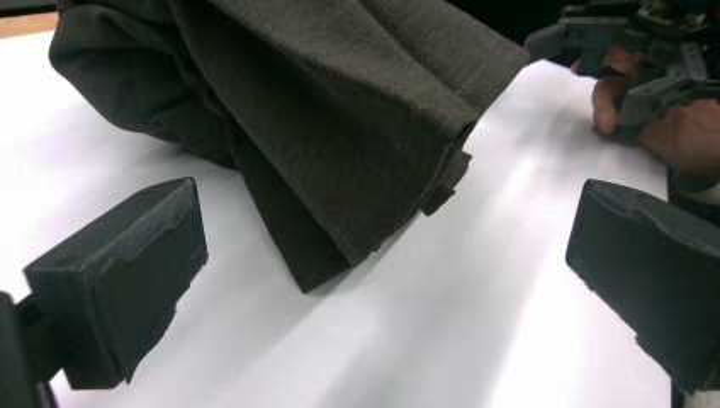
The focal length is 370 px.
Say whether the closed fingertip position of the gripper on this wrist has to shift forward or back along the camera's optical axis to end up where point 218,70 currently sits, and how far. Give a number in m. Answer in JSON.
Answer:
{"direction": "forward", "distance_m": 0.033}

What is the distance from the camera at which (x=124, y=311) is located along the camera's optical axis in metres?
0.062

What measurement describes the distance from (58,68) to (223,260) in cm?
11.5

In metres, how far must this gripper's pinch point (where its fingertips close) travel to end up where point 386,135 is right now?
0.017

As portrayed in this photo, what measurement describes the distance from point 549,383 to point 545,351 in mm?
16

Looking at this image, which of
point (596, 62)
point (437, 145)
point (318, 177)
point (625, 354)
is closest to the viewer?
point (437, 145)

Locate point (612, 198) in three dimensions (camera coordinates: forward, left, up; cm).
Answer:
(7.7, -5.3, 0.1)

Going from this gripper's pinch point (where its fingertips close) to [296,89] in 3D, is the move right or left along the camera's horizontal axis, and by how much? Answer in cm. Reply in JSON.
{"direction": "left", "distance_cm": 2.8}

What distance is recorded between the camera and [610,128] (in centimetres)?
33.9

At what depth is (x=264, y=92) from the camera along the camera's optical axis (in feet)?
0.459

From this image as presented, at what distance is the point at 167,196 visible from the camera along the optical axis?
0.247ft

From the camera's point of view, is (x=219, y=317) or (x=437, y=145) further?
(x=219, y=317)

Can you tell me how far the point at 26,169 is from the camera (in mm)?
207

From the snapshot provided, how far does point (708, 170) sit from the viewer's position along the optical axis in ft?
1.036

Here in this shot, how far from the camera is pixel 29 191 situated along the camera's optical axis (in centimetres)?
19.6

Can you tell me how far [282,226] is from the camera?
190 mm

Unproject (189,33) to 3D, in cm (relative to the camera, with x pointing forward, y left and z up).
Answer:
(13.6, 6.3, 6.3)

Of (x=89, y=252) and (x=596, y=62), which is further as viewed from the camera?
(x=596, y=62)

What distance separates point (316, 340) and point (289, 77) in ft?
0.363

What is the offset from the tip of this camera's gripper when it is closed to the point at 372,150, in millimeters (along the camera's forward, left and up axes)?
(12, 1, 13)

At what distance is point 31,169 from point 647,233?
0.280 metres

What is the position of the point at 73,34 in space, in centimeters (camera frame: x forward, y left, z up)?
(15.8, 12.4, 7.3)

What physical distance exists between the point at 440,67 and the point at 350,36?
0.100 feet

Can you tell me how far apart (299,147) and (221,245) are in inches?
3.34

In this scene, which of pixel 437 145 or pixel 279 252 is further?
pixel 279 252

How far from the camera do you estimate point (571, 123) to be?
0.390 meters

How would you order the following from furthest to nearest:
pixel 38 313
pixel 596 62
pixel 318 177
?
pixel 596 62
pixel 318 177
pixel 38 313
